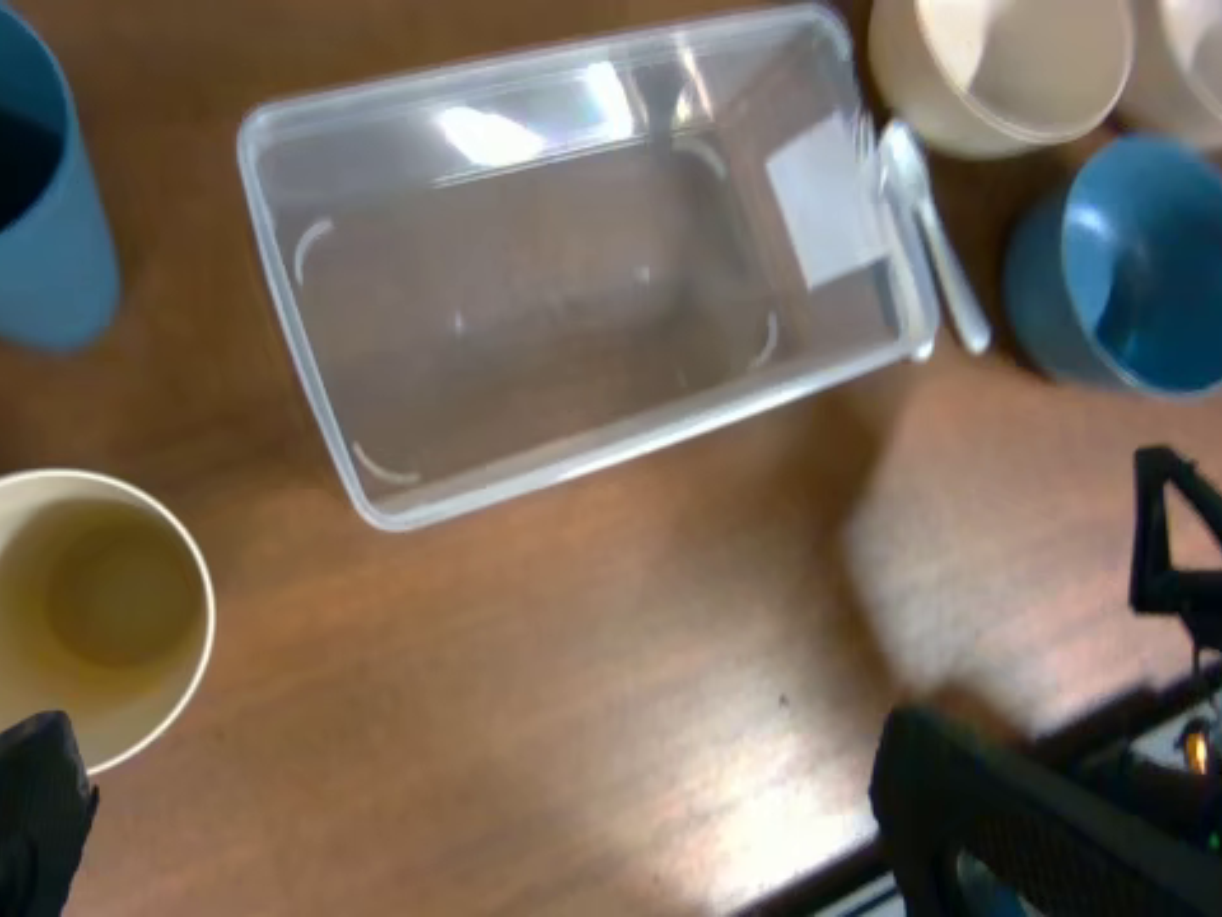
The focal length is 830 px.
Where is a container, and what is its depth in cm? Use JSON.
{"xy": [591, 253], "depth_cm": 48.2}
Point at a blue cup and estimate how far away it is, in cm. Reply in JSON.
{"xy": [1134, 284], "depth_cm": 58.2}
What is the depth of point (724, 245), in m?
0.506
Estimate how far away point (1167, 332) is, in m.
0.564
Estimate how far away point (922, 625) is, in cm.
52.0
